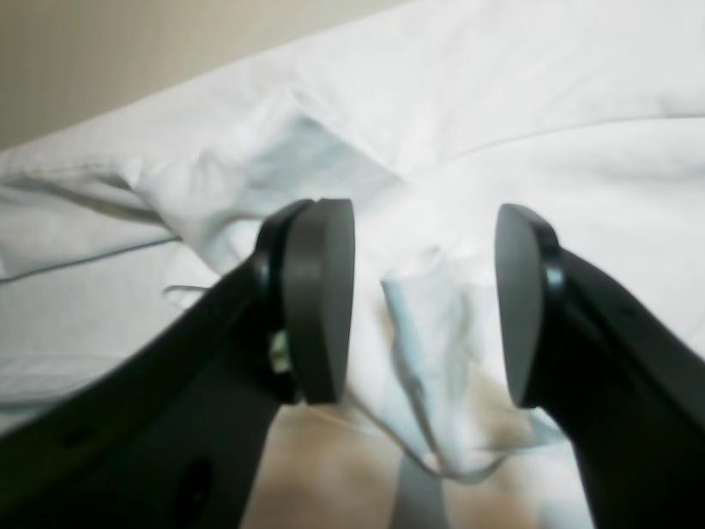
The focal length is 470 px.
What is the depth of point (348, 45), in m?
0.239
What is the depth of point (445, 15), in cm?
22.0
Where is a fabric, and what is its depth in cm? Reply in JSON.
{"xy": [702, 107], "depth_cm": 17.6}
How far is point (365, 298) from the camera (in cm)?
21.2
